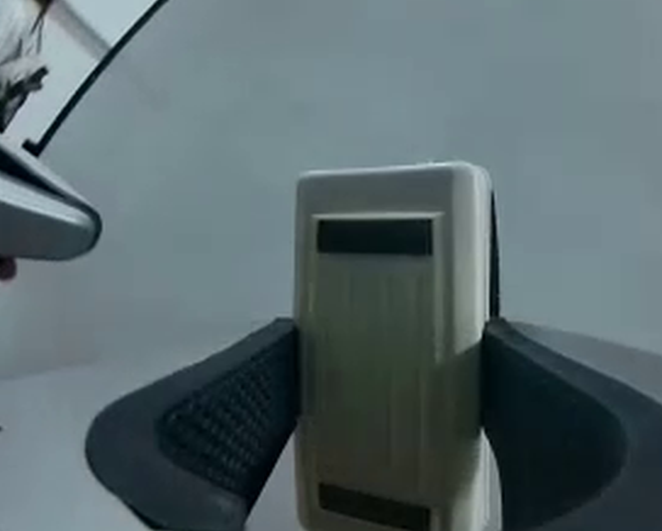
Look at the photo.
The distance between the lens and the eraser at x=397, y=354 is 10.3 cm.
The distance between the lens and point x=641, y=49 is 20.0 cm.
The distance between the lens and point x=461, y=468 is 10.0 cm.
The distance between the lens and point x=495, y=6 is 25.1 cm.
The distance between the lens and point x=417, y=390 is 10.2 cm.
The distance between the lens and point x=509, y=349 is 8.5 cm.
